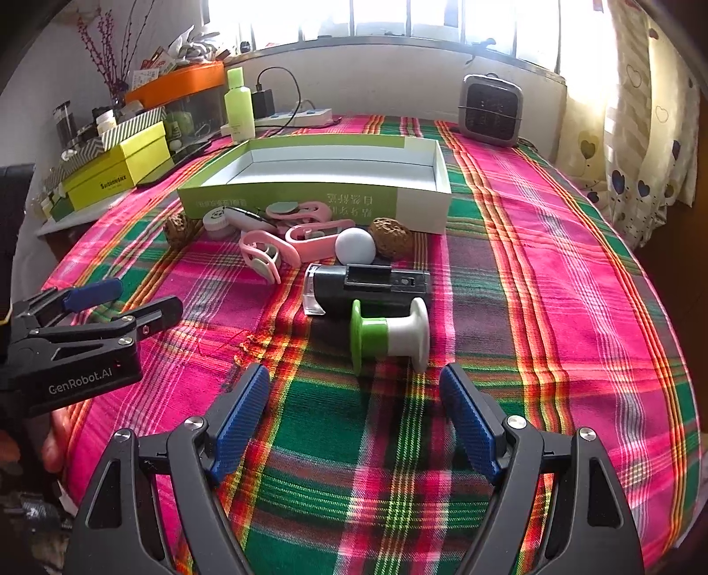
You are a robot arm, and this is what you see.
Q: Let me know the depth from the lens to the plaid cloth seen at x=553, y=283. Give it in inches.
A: 6.1 in
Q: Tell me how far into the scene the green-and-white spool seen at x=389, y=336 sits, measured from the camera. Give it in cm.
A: 11.0 cm
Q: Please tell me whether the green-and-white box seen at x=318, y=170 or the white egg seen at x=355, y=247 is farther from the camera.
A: the green-and-white box
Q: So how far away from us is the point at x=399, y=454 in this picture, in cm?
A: 9.7 cm
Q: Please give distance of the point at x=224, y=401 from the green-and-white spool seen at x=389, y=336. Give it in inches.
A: 2.7 in
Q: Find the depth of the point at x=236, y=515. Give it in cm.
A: 7.7 cm
